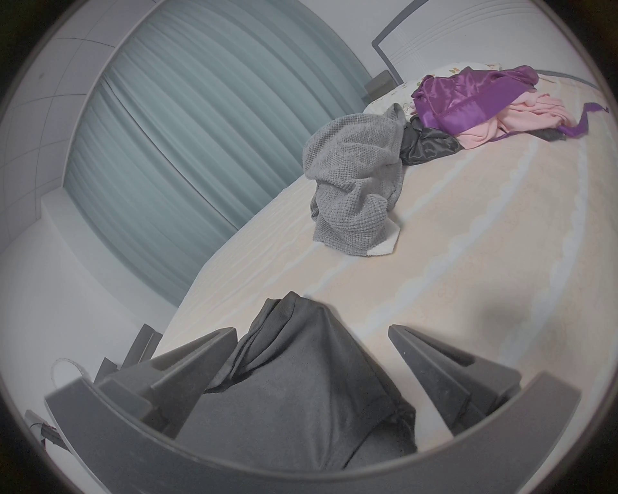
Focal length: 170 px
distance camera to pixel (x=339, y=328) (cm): 12.2
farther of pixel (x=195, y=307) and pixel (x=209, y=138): pixel (x=209, y=138)
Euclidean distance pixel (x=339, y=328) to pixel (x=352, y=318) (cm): 1.6
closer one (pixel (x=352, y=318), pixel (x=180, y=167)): pixel (x=352, y=318)
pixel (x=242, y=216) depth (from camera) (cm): 135.6
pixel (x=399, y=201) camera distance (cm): 19.8
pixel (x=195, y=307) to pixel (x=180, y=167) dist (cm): 123.4
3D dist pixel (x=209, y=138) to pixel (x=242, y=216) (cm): 69.0
